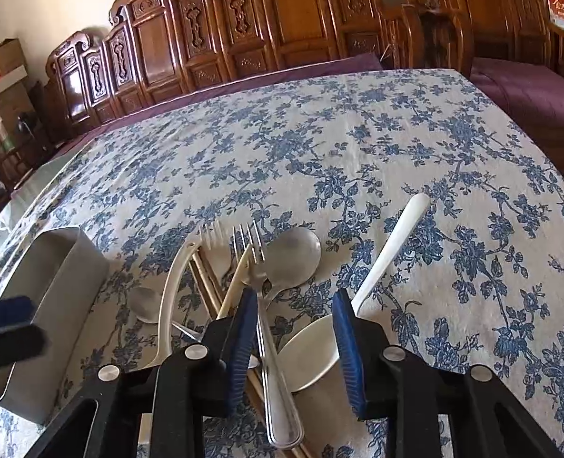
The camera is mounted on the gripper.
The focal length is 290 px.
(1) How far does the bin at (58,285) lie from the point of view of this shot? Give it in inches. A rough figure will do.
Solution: It's about 8 inches away.
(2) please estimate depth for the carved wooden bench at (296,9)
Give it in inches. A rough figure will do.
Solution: The depth is 38 inches.
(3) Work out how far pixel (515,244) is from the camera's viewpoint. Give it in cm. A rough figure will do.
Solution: Somewhere near 18 centimeters.
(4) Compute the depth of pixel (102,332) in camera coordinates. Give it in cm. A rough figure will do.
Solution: Maybe 22 centimeters.
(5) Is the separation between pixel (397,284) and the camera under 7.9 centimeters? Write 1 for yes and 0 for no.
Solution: 0
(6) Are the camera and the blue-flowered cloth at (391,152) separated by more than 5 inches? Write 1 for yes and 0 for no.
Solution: 1
